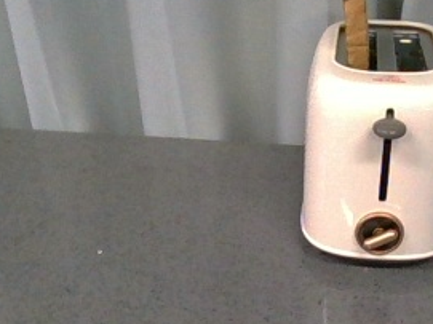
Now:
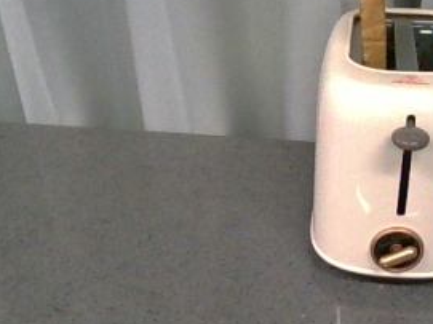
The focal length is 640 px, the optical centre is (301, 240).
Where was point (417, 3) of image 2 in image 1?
[398, 16]
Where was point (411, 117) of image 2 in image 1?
[390, 110]
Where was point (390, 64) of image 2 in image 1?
[372, 67]
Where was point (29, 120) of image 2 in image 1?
[35, 126]
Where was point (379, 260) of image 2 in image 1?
[363, 243]
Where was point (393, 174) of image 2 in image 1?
[375, 163]
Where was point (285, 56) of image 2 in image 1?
[276, 65]
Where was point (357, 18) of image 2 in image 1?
[342, 27]
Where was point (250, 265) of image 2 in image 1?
[245, 252]
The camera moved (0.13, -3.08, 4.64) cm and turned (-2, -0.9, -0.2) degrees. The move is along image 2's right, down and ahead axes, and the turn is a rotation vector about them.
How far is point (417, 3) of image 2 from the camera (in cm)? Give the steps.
In image 1: (398, 16)
Lens distortion: small
With the camera's turn undone = (398, 16) rotated by (2, 0.9, 0.2) degrees = (410, -10)
Shift in y = -10 − 3 = -13 px
Pixels from centre = -10 − 240 = -250 px
Depth = (focal length × move down − pixels from centre × move ahead) / shift = (640 × (-3.08) − (-250) × 4.64) / (-13) = (-1971.2 − (-1160)) / (-13) = -811.2 / (-13) = 62.4 cm
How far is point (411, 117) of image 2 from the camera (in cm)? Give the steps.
In image 1: (390, 110)
Lens distortion: small
With the camera's turn undone = (390, 110) rotated by (2, 0.9, 0.2) degrees = (402, 87)
Shift in y = 87 − 117 = -30 px
Pixels from centre = 87 − 240 = -153 px
Depth = (focal length × move down − pixels from centre × move ahead) / shift = (640 × (-3.08) − (-153) × 4.64) / (-30) = (-1971.2 − (-709.92)) / (-30) = -1261.28 / (-30) = 42.0 cm
